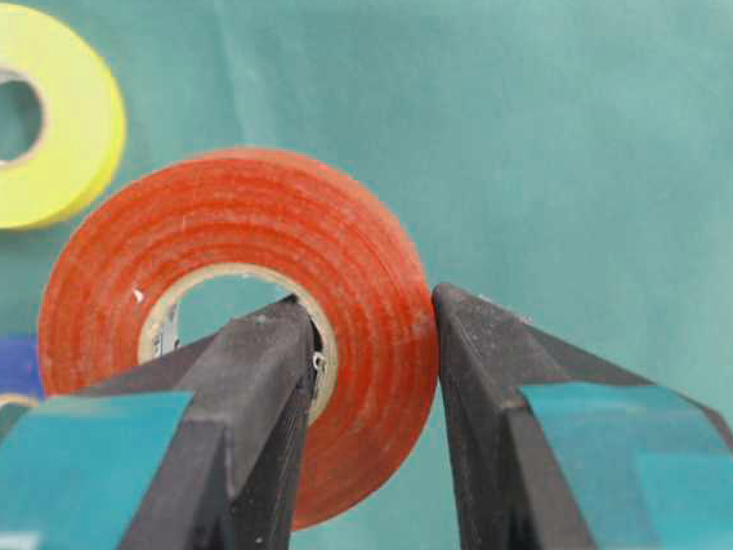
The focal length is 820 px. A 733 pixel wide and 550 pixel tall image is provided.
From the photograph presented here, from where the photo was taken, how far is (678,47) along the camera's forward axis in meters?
0.297

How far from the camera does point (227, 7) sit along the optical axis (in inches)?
11.46

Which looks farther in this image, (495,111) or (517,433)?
(495,111)

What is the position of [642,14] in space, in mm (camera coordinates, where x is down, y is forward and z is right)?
(-94, 297, 100)

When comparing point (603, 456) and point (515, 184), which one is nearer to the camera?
point (603, 456)

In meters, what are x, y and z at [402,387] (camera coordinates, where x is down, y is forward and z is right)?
(0.020, 0.144, 0.006)

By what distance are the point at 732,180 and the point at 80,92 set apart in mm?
231

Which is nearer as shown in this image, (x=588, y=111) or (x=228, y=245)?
(x=228, y=245)

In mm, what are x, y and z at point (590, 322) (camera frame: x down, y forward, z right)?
(17, 298, 81)

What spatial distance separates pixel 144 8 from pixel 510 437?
25.2 cm

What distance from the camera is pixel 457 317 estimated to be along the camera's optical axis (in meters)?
0.129

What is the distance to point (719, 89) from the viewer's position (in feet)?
0.978

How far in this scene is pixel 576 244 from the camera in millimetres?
297

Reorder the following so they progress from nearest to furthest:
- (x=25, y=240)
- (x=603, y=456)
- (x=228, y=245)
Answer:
(x=603, y=456)
(x=228, y=245)
(x=25, y=240)

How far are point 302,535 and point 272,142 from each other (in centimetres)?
14.2

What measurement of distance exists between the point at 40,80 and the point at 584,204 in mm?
192

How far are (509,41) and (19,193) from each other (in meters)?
0.177

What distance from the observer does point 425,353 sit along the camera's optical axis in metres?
0.143

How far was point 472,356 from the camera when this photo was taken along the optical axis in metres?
0.110

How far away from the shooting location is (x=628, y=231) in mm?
298

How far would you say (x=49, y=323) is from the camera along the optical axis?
0.140 metres

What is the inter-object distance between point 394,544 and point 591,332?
0.105 metres

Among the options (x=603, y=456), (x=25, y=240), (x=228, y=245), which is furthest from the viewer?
(x=25, y=240)
